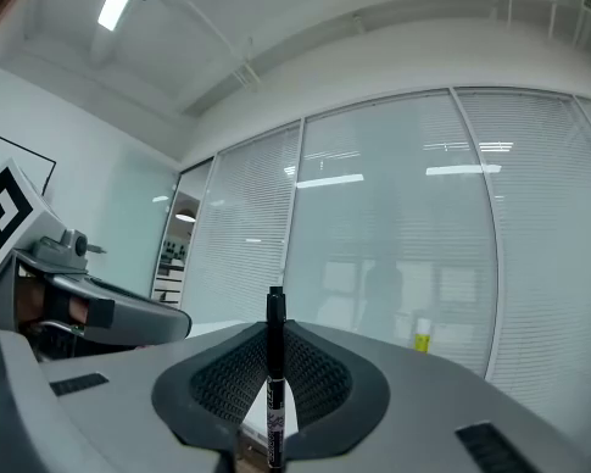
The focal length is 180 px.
What's the distance from my viewpoint to the point at x=124, y=163? -> Approximately 164.9 cm.
Where along the depth axis is the point at x=219, y=350, counting from the camera? -> Approximately 7.1 cm.
How far away from the viewer does the point at x=371, y=150 sit? -> Approximately 100.7 cm.
Estimate the depth separation of the point at x=427, y=123 relative to the point at x=256, y=376. -> Approximately 77.4 cm.
Find the depth of the point at x=325, y=384. -> Approximately 6.9 cm.
Depth estimate for the point at x=277, y=322, please. -> Approximately 10.2 cm.
What is the Euclidean distance between the point at x=427, y=123 and the point at x=325, y=384? -> Approximately 132.6 cm.
